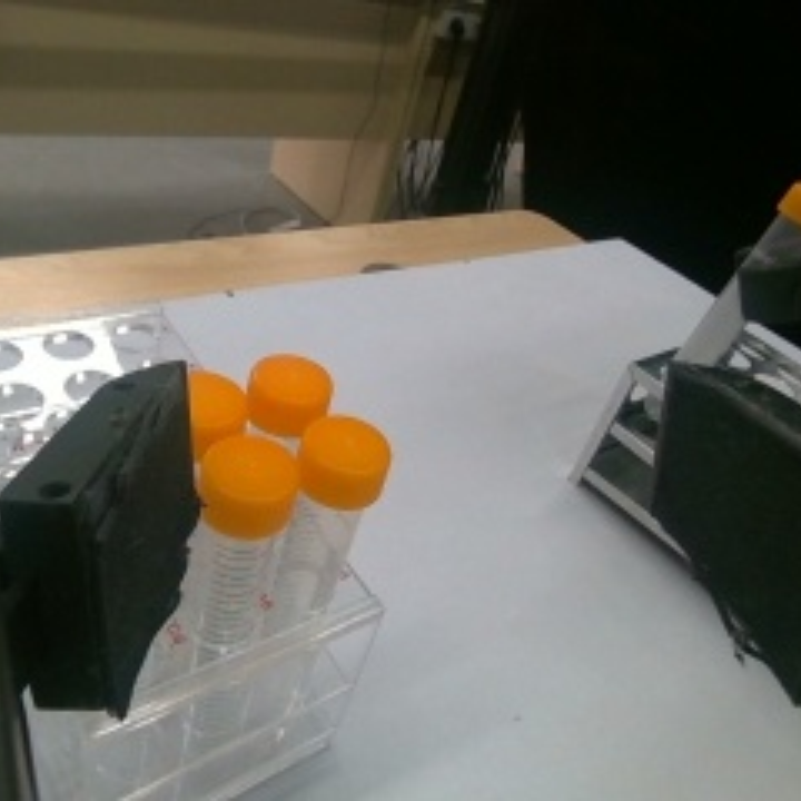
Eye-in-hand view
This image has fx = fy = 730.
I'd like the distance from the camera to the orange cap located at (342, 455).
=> 160 mm.
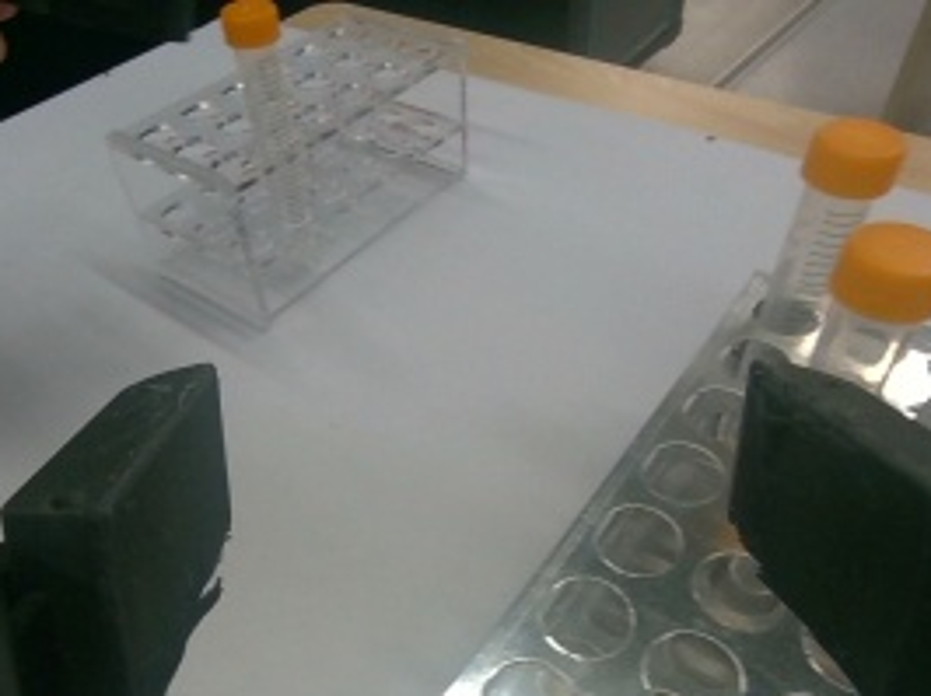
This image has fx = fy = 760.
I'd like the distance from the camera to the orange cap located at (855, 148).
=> 174 mm.
